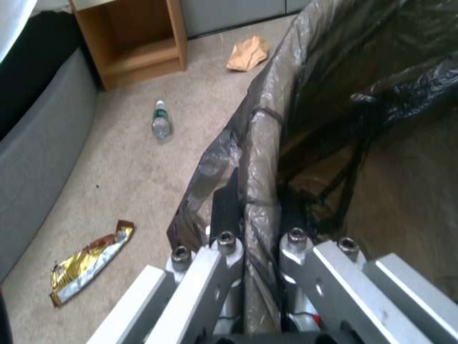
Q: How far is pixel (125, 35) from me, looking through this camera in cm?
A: 132.0 centimeters
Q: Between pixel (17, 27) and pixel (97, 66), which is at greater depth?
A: pixel (97, 66)
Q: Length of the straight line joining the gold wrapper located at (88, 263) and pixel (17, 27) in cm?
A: 49.8 centimeters
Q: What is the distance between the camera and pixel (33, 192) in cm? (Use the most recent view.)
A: 64.6 centimeters
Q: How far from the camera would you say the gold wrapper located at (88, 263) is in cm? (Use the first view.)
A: 53.1 centimeters
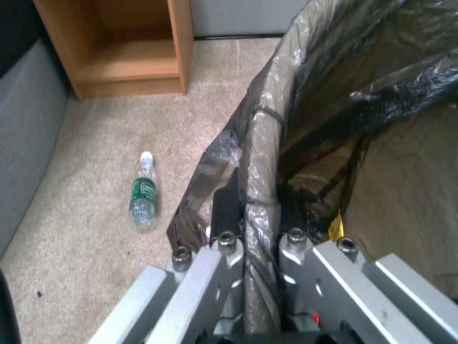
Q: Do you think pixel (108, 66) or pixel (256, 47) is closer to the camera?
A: pixel (108, 66)
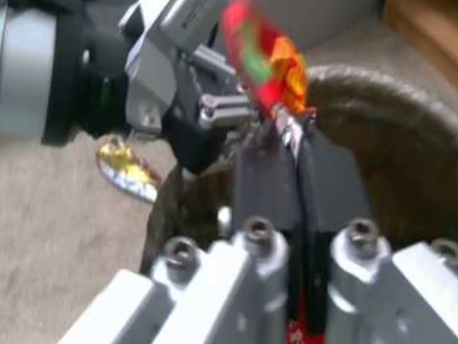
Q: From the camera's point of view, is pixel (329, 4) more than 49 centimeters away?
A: yes
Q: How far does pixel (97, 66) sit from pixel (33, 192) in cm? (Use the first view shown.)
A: 60.0 centimeters
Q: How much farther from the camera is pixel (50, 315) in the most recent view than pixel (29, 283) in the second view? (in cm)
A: 12.2 centimeters
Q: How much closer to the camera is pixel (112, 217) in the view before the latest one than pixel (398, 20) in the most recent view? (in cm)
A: 45.2 centimeters
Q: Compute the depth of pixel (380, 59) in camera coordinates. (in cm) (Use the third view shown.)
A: 97.3 centimeters
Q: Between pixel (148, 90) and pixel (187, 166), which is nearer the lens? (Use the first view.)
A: pixel (187, 166)
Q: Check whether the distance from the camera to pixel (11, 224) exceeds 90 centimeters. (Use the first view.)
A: no
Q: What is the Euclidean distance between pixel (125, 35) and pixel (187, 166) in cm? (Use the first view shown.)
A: 94.6 centimeters
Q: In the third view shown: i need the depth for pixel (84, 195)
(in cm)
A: 73.6 centimeters
